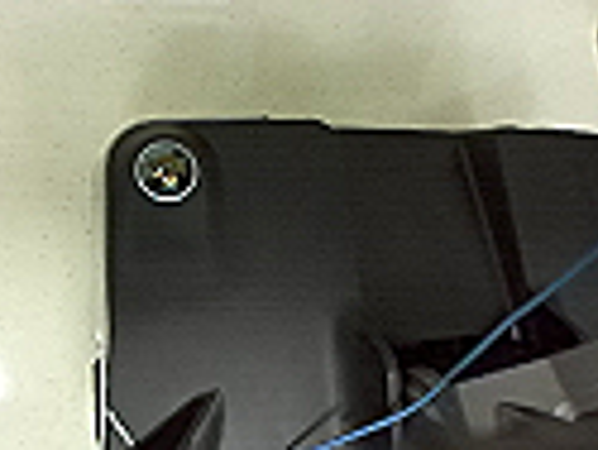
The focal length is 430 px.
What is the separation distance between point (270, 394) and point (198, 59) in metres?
0.55

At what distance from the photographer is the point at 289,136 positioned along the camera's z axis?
425 millimetres

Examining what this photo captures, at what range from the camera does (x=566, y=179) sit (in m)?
0.52

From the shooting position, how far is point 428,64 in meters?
0.84

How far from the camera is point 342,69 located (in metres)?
0.78

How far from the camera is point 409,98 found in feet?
2.69

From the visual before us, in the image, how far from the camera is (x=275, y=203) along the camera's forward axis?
0.41m

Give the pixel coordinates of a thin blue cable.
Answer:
(547, 294)

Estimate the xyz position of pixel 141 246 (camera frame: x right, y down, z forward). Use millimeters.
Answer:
(-137, 19, 374)

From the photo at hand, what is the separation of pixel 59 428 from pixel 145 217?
15.83 inches

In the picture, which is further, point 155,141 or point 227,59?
point 227,59

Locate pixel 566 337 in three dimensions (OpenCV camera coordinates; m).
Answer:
(0.278, 0.117, 0.459)

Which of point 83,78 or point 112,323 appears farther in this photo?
point 83,78

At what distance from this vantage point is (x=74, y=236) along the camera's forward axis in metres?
0.62

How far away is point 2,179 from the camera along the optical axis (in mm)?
605

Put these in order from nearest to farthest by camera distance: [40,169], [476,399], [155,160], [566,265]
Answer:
[476,399] → [155,160] → [566,265] → [40,169]

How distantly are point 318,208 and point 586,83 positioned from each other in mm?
854

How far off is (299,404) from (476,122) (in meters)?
0.69
